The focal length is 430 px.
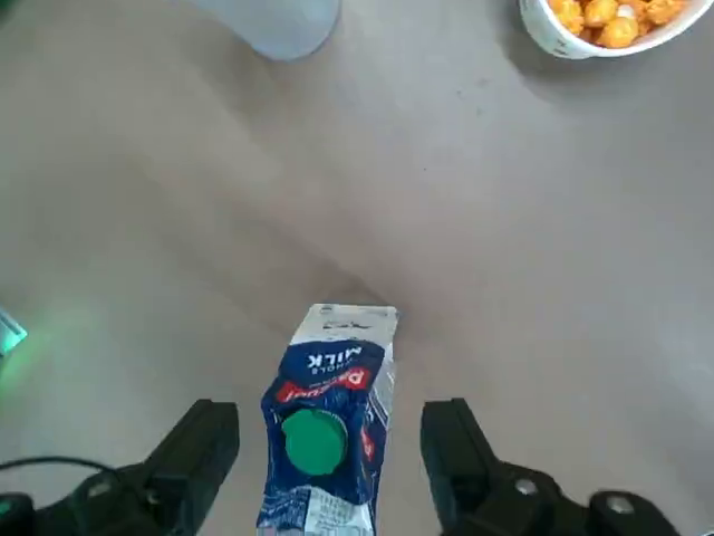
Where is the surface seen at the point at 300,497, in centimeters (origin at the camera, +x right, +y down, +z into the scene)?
(-3.2, 12.0, 22.9)

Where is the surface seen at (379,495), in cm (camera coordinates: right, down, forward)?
(2.1, 23.8, 46.0)

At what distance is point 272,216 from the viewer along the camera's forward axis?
390 mm

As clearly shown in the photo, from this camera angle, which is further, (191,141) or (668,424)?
(668,424)

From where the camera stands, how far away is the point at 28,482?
51.0 cm

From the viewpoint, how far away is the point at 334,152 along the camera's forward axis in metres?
0.369

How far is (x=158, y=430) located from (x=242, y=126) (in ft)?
1.101

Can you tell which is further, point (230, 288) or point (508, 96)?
point (230, 288)

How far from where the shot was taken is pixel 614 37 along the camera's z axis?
0.904ft

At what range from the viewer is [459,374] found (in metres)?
0.413

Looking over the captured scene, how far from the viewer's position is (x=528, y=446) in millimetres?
426

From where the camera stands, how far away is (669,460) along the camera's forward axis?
1.360ft

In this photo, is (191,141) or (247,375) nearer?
(191,141)

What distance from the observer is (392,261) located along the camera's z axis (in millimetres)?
389

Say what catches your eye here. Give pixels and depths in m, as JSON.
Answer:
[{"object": "carton", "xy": [329, 429], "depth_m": 0.223}]

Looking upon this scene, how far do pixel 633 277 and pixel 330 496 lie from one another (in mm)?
312

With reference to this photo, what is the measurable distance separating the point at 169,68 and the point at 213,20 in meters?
0.056

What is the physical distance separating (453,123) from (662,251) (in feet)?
0.682
